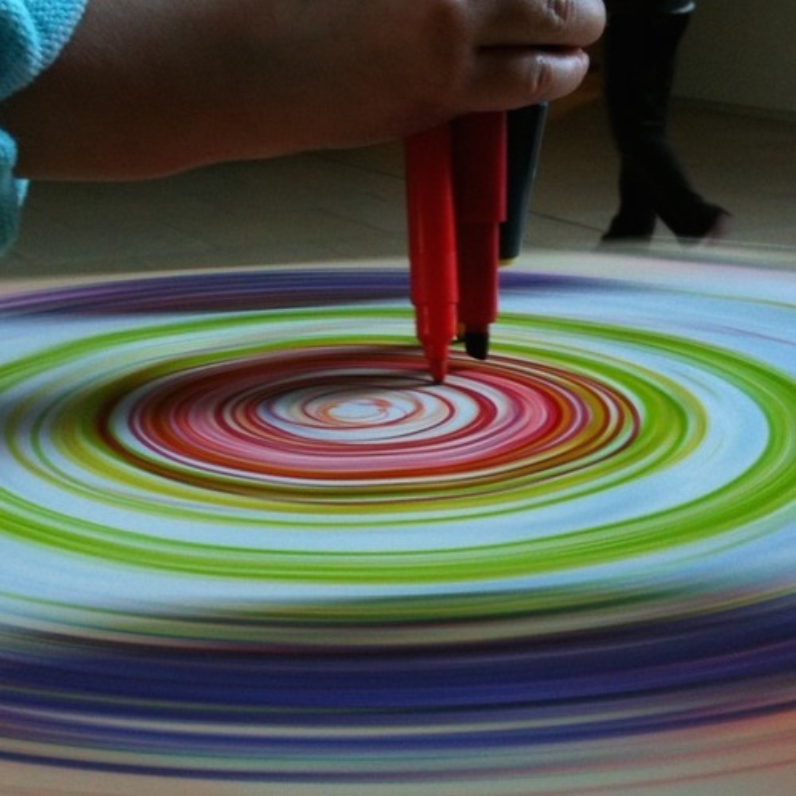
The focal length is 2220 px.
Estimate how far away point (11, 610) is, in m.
0.583
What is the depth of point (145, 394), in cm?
73.7
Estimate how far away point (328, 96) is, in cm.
63.9
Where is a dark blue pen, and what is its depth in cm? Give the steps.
Position in the image: (521, 174)
Edge pixels: (510, 258), (529, 105)
Span in the image = √((529 - 510)² + (258 - 105)²) = 154 px
Real span ≈ 5.0 cm
Distance from the camera = focal length × real span / span in the image = 2220 × 5.0 / 154 = 72.1 cm
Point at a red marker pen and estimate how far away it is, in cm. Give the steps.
Position in the image: (433, 242)
Edge pixels: (427, 131), (440, 382)
Span in the image = √((440 - 427)² + (382 - 131)²) = 251 px
Real span ≈ 7.9 cm
Distance from the camera = focal length × real span / span in the image = 2220 × 7.9 / 251 = 69.9 cm
